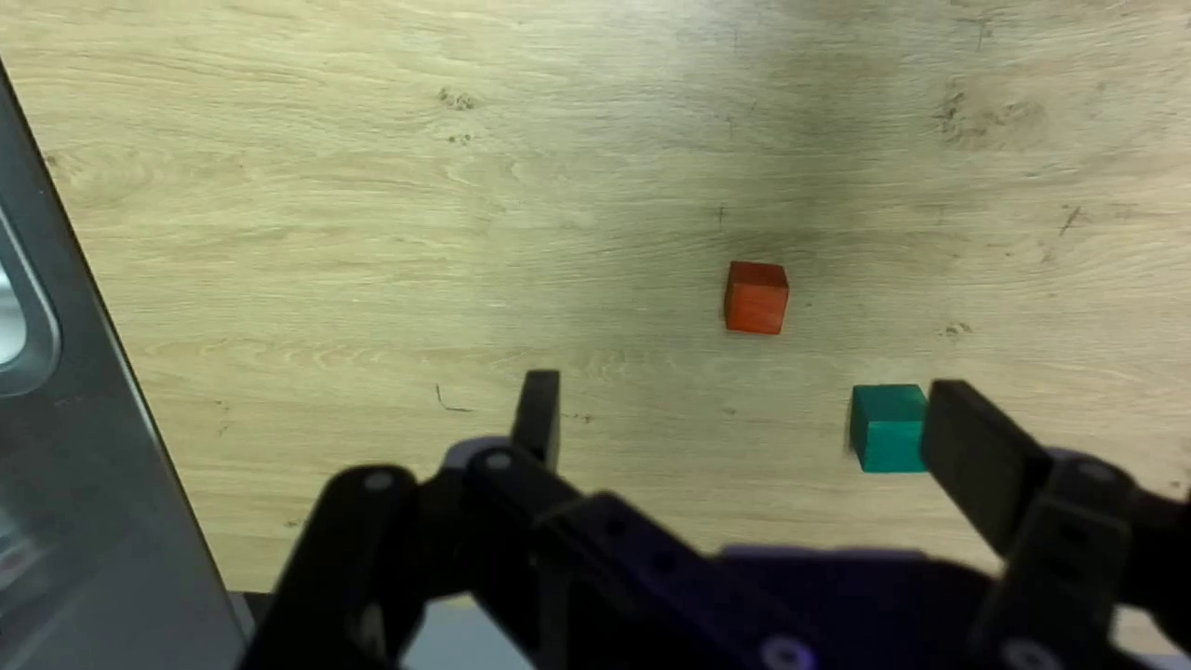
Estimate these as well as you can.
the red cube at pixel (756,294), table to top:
1.3 inches
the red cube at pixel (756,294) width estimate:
1.7 inches
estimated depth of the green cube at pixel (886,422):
20.3 inches
